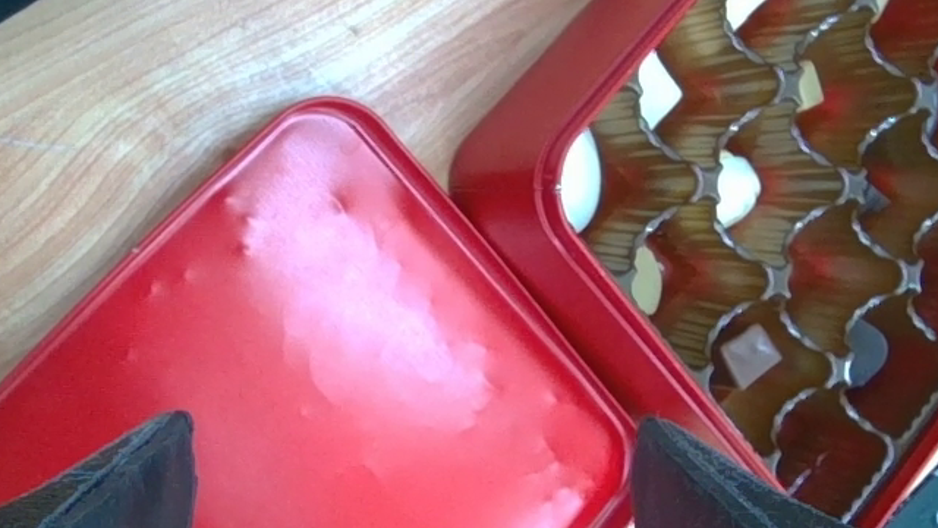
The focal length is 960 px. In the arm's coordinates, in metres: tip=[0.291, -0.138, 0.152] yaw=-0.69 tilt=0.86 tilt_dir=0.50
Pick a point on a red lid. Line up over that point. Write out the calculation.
Red lid: at (315, 314)
Where the gripper would land: (224, 344)
Offset right in the image ≈ 0.028 m
Offset up in the image ≈ 0.009 m
Image right, in the arm's axes = (cos(yaw), sin(yaw)) = (cos(-0.69), sin(-0.69)) = (0.771, -0.637)
Image up, in the arm's axes = (-sin(yaw), cos(yaw)) = (0.637, 0.771)
Move = offset right * image right + offset up * image up = 0.028 * (0.771, -0.637) + 0.009 * (0.637, 0.771) = (0.027, -0.011) m
Target = tip + move = (0.291, -0.138) + (0.027, -0.011) = (0.318, -0.149) m
Distance to move = sqrt(0.027^2 + (-0.011)^2) = 0.029 m
Lined up already (within 0.02 m)? 0.029 >= 0.02, so no
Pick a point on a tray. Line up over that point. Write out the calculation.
Tray: at (836, 219)
Where the gripper would land: (224, 344)
Offset right in the image ≈ 0.205 m
Offset up in the image ≈ 0.039 m
Image right, in the arm's axes = (cos(yaw), sin(yaw)) = (cos(-0.69), sin(-0.69)) = (0.771, -0.637)
Image up, in the arm's axes = (-sin(yaw), cos(yaw)) = (0.637, 0.771)
Move = offset right * image right + offset up * image up = 0.205 * (0.771, -0.637) + 0.039 * (0.637, 0.771) = (0.183, -0.101) m
Target = tip + move = (0.291, -0.138) + (0.183, -0.101) = (0.474, -0.239) m
Distance to move = sqrt(0.183^2 + (-0.101)^2) = 0.209 m
Lined up already (within 0.02 m)? 0.209 >= 0.02, so no
